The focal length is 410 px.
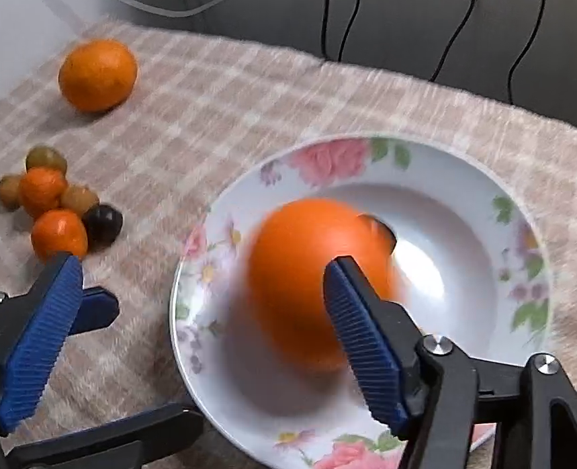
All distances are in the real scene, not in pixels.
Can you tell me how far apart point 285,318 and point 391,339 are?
71 mm

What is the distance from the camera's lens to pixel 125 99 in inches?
13.12

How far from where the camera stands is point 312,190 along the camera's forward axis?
0.228m

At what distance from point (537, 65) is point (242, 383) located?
399 mm

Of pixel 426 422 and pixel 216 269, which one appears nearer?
pixel 426 422

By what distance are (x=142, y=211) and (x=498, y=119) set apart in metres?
0.260

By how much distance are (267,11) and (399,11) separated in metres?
0.186

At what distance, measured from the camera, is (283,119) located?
295mm

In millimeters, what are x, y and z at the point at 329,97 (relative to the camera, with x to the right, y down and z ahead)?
(33, -102, 302)

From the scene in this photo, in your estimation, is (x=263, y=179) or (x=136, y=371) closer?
(x=136, y=371)

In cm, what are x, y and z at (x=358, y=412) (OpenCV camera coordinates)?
(3.4, 7.9, 17.1)

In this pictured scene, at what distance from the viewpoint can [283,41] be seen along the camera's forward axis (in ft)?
1.677

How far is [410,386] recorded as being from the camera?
78 mm

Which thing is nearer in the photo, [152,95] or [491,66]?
[152,95]

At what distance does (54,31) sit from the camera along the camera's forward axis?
1.312ft

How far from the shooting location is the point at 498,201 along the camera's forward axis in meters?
0.196

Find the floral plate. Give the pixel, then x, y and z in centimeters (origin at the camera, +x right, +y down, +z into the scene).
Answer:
(526, 267), at (11.6, 2.1, 17.6)

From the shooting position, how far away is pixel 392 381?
8.0 cm
